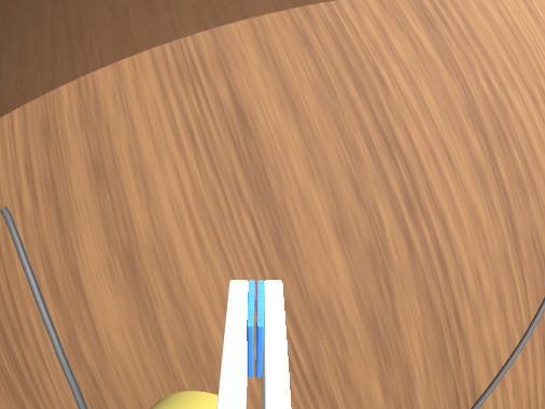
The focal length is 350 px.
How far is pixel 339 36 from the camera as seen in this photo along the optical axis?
0.180m

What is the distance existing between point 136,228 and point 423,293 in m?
0.149

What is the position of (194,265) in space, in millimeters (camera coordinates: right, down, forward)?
(-37, 29, 159)

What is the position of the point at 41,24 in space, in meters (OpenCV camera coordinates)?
(-0.929, -0.746, 1.058)

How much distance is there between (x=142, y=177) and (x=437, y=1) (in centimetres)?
21.9

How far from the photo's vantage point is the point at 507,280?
0.169 m

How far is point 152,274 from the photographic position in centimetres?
15.7

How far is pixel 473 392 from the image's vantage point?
15.9cm

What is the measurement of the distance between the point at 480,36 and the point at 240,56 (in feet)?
0.542

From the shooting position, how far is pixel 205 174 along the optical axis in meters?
0.165

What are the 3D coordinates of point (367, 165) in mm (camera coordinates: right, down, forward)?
(48, -20, 171)

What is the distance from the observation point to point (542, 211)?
176 mm

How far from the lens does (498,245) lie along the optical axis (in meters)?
0.171

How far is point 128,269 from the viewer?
15.7cm

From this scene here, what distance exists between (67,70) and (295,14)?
120.2 centimetres

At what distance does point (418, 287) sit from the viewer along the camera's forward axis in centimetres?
16.5

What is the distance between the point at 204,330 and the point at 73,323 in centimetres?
7.0
